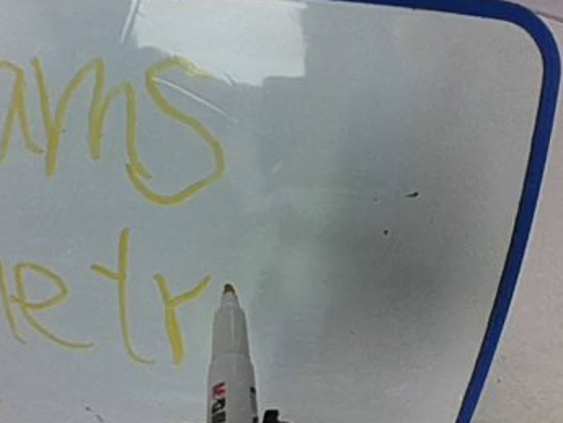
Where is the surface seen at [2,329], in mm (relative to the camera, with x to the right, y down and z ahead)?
(-119, 53, 218)

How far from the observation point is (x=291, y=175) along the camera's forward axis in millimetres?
180

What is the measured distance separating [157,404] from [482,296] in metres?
0.135

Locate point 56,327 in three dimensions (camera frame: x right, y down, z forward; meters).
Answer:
(-0.091, 0.049, 0.214)

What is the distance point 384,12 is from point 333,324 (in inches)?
4.25

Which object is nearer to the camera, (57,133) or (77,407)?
(57,133)

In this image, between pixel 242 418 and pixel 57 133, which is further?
pixel 57 133

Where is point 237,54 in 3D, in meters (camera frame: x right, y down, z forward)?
(-0.013, -0.048, 0.167)

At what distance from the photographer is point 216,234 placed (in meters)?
0.191

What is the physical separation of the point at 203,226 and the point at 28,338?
98mm

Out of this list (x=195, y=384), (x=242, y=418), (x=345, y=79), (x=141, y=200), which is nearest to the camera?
(x=242, y=418)

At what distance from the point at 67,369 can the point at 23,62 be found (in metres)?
0.128

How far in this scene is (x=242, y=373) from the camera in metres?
0.114

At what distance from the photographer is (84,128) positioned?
18.1 cm

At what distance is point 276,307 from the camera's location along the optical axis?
0.199 m

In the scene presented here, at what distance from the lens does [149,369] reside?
21.6cm

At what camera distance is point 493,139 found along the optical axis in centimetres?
16.9

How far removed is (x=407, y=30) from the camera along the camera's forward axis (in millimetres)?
159

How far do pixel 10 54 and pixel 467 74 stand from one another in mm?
152

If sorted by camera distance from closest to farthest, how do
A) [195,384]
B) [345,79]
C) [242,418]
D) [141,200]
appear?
[242,418] < [345,79] < [141,200] < [195,384]

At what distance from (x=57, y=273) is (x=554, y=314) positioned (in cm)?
27.4

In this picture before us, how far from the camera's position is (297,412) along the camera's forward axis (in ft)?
0.706

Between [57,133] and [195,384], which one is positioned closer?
[57,133]
